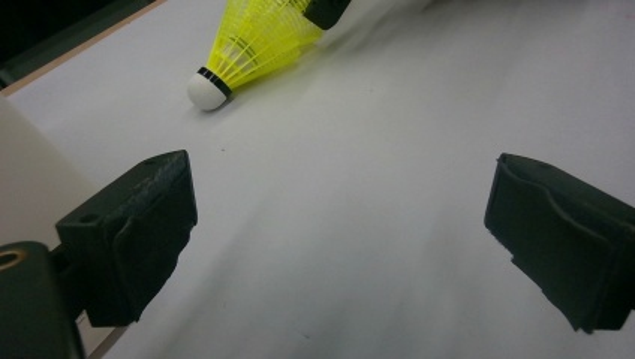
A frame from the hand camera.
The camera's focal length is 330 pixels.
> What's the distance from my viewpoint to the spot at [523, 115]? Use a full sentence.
Judging by eye, the spot at [523, 115] is 0.171 m from the camera.
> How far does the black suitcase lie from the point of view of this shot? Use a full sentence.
There isn't a black suitcase in this view.
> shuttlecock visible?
yes
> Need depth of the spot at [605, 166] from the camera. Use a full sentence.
From where the picture was taken, the spot at [605, 166] is about 0.142 m away.
